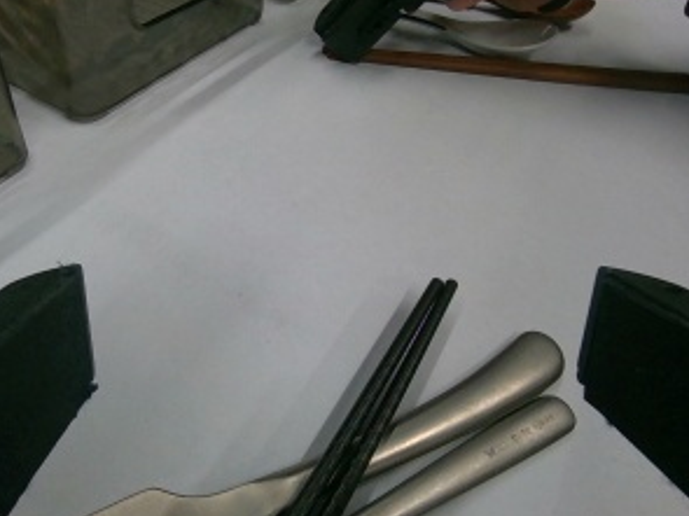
Pixel (314, 314) lies at roughly 7 in from the camera.
Pixel (629, 321) lies at roughly 3 in from the camera.
Pixel (328, 185) lies at roughly 9 in from the camera.
Pixel (475, 419) lies at roughly 6 in from the camera.
Pixel (80, 8) lies at roughly 7 in from the camera.
Pixel (536, 136) lies at roughly 11 in from the camera.
Along the camera's viewing axis, pixel (486, 159) is 10 in out.
